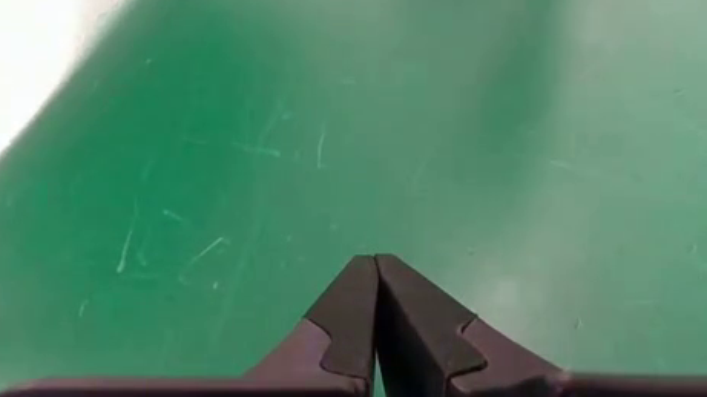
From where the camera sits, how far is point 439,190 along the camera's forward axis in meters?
0.16

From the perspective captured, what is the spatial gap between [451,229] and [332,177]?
0.04 metres

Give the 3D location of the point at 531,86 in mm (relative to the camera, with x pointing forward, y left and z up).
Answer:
(183, -65, 41)

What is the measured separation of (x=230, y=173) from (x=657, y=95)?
152 millimetres

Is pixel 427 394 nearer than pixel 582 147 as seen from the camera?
Yes

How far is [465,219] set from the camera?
0.517 feet

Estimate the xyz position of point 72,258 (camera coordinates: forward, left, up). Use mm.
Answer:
(165, 96, -20)

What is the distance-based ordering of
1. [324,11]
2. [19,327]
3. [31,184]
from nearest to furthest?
[19,327] < [31,184] < [324,11]

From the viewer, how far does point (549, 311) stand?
0.461 feet

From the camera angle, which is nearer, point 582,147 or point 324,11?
point 582,147

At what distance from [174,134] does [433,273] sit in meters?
0.11

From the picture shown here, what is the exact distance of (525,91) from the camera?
0.597 ft

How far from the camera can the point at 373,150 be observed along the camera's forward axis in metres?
0.17

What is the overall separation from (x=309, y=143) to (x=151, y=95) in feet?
0.24

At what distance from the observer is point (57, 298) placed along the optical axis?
0.516ft

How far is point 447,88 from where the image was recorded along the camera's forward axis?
0.19 meters

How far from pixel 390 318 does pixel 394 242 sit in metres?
0.07

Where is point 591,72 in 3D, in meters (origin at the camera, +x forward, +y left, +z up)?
(0.184, -0.087, 0.046)

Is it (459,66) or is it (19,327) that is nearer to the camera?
(19,327)

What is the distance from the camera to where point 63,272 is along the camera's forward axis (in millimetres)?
162

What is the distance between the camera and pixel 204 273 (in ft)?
0.51

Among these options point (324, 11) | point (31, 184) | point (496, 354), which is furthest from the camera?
point (324, 11)

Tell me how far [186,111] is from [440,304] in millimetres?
149
